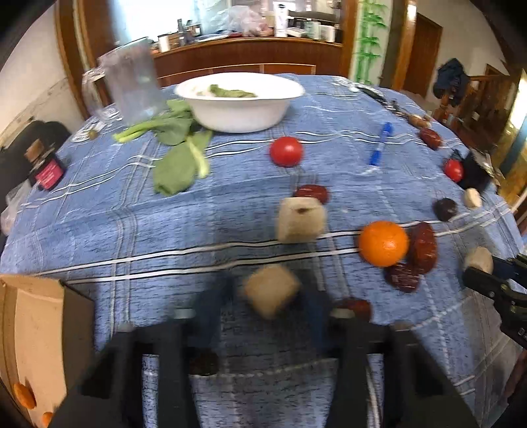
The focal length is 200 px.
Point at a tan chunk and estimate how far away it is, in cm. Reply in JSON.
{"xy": [272, 293], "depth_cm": 10.1}
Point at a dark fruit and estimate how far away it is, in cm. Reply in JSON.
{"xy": [205, 361], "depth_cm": 9.4}
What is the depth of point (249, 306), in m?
0.116
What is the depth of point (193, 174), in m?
0.177
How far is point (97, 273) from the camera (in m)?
0.124
